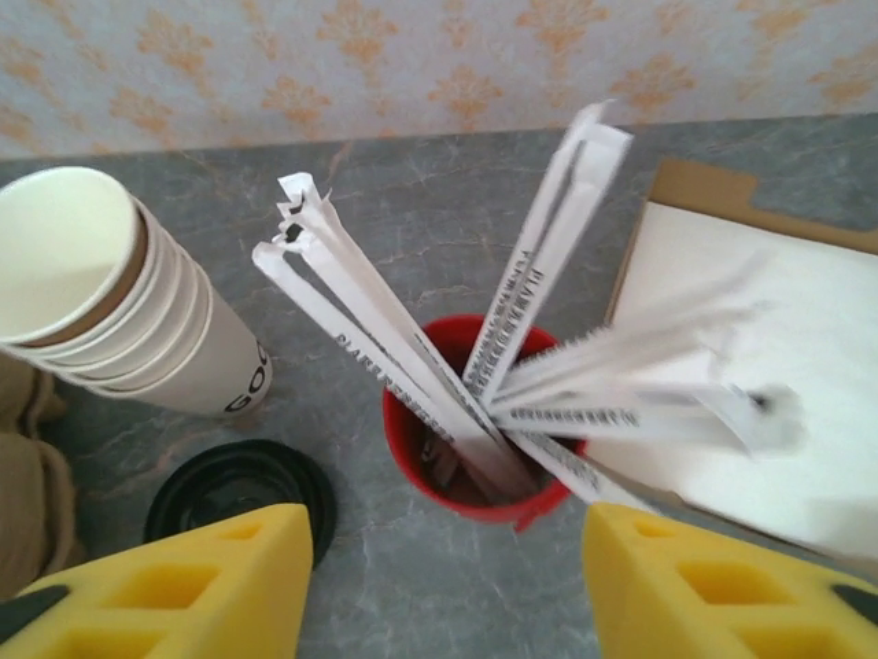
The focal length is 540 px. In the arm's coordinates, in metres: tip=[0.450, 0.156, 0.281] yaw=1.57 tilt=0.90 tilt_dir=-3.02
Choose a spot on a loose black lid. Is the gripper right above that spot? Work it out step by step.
Loose black lid: pixel (240, 494)
Going straight down, the gripper lands at: (509, 559)
Error right in the picture ≈ -0.155 m
Error up in the picture ≈ 0.035 m
Picture right, in the arm's axes = (cos(yaw), sin(yaw)) = (cos(1.57), sin(1.57)) = (0.001, 1.000)
Picture up, in the arm's axes = (-sin(yaw), cos(yaw)) = (-1.000, 0.001)
Move = error right · picture right + error up · picture up = -0.155 · (0.001, 1.000) + 0.035 · (-1.000, 0.001) = (-0.035, -0.155) m
New position = tip + move = (0.450, 0.156) + (-0.035, -0.155) = (0.415, 0.001) m
Distance to move = √((-0.035)² + (-0.155)²) = 0.159 m
Lined up (within 0.02 m)? 0.159 ≥ 0.02, so no
